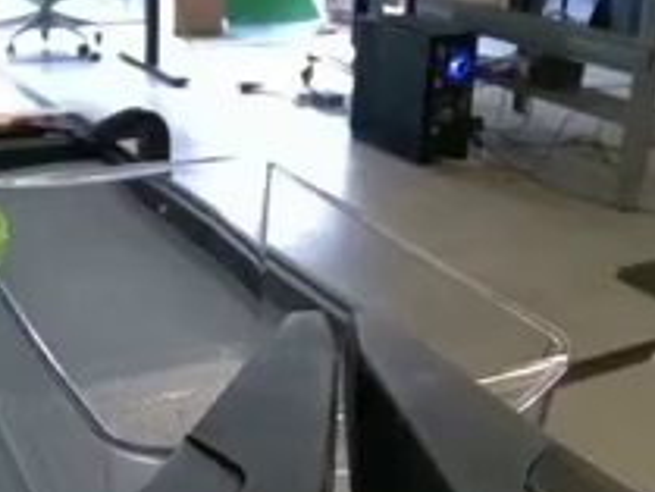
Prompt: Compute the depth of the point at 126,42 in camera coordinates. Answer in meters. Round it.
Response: 5.2 m.

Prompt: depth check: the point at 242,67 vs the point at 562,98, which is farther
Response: The point at 242,67.

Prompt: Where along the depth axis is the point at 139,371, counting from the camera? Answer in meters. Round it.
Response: 0.5 m.

